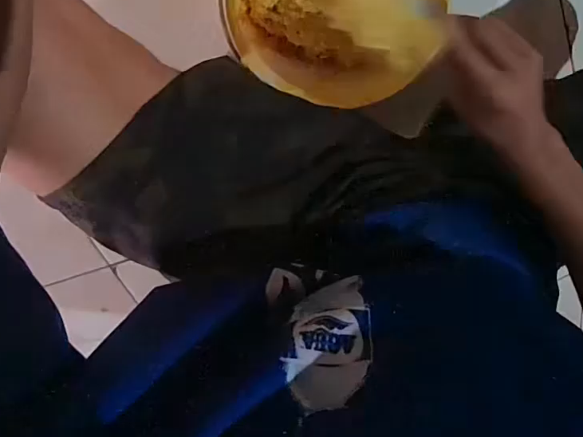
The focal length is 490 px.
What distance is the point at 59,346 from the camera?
9.38 inches

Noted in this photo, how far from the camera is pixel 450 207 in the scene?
400mm

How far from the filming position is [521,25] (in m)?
0.612

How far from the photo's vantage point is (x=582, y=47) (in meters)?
0.633

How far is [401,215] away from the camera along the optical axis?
393 mm

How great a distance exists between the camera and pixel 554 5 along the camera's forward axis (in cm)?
59.5

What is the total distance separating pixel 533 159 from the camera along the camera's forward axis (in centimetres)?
35.5

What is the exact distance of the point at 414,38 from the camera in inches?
11.37
